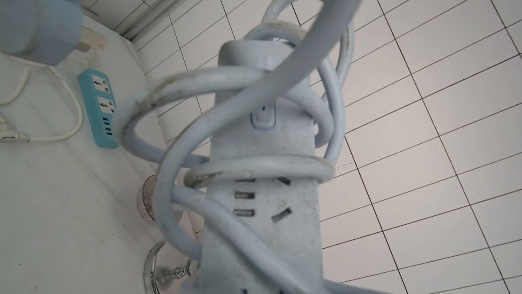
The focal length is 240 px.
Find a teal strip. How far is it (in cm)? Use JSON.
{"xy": [99, 108], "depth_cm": 48.1}
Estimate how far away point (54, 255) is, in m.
0.36
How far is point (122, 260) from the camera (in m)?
0.45
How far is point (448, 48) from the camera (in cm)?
45.3
